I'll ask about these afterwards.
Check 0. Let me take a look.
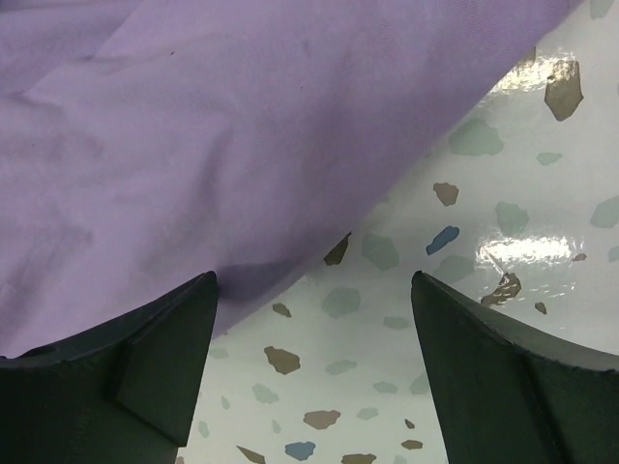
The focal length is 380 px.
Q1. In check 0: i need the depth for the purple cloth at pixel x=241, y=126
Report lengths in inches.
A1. 5 inches.

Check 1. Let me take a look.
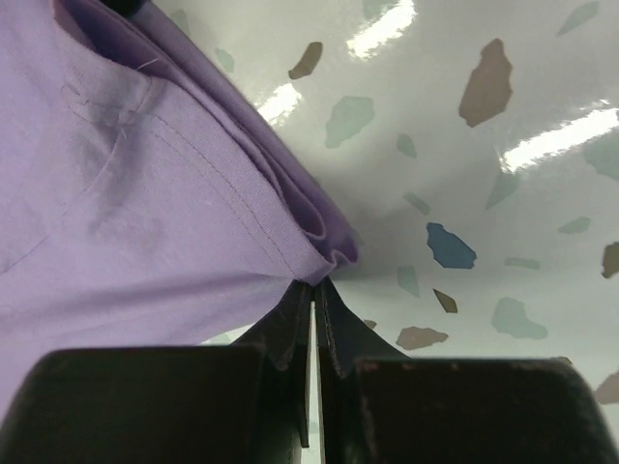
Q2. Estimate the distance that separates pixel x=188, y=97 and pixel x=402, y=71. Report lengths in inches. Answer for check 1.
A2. 3 inches.

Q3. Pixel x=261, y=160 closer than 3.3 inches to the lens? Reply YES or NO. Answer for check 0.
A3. NO.

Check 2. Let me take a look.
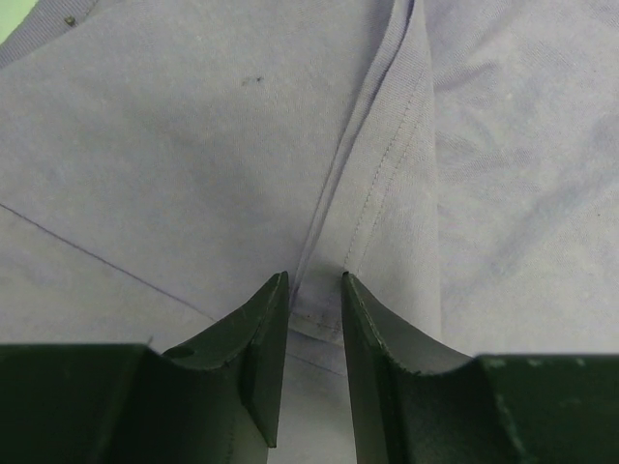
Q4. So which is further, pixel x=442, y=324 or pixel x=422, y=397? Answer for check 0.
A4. Pixel x=422, y=397.

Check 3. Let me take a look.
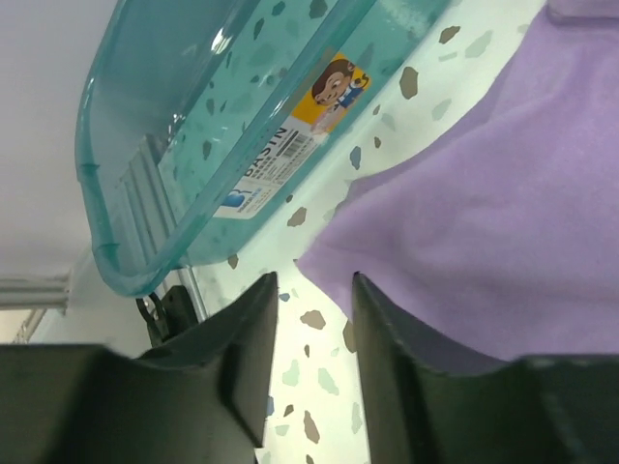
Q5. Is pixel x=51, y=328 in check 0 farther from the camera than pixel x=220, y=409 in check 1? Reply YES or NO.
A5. YES.

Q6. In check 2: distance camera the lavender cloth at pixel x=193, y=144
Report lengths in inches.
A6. 6 inches.

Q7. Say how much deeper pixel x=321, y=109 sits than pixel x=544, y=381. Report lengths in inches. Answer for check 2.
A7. 5 inches.

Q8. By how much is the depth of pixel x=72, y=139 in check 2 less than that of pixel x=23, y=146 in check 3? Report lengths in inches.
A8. 10 inches.

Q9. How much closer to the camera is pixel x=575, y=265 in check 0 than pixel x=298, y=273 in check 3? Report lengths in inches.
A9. 5 inches.

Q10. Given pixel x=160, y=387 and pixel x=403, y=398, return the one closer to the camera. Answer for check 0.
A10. Pixel x=160, y=387.

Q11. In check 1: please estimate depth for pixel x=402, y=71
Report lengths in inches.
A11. 4 inches.

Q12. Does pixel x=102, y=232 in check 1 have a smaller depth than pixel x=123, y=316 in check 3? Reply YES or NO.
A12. YES.

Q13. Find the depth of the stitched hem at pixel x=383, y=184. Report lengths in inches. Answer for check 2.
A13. 6 inches.

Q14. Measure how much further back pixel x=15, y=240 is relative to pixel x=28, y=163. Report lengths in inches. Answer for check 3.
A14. 3 inches.

